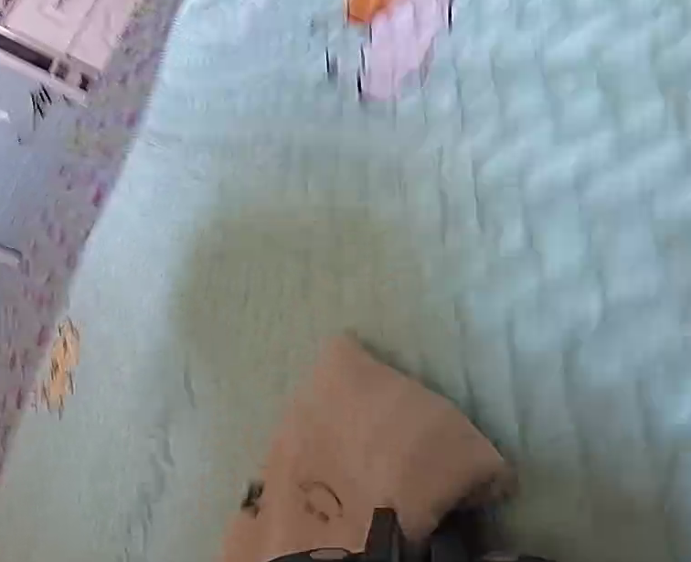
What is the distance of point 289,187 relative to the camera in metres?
0.286

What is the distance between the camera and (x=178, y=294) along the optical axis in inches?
13.67

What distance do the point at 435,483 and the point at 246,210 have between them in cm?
20.3

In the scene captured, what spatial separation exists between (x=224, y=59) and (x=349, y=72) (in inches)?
8.43

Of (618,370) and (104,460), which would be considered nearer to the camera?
(618,370)

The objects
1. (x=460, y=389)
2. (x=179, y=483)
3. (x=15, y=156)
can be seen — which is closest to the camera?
(x=460, y=389)

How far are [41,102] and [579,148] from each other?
2.094 metres

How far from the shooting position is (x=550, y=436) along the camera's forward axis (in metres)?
0.131

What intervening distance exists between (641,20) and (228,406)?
7.59 inches

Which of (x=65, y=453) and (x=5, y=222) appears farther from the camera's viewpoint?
(x=5, y=222)

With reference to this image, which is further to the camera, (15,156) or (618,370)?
(15,156)

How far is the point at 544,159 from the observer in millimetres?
165

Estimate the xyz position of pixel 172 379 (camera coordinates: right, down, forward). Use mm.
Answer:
(-82, 44, 311)

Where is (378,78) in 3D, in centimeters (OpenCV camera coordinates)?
(1.2, -8.0, 26.0)

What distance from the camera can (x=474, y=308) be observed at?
16.4cm

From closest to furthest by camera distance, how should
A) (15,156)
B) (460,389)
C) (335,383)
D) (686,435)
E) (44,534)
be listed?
(686,435)
(460,389)
(335,383)
(44,534)
(15,156)

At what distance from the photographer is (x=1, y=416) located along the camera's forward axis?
2.512 feet

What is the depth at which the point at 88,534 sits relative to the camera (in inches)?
13.55

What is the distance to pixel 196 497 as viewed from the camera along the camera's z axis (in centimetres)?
24.8

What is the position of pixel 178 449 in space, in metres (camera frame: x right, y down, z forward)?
(-0.072, 0.069, 0.276)

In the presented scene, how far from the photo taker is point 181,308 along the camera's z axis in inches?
13.25

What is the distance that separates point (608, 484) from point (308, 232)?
16.1 centimetres

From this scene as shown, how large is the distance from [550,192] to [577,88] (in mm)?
32
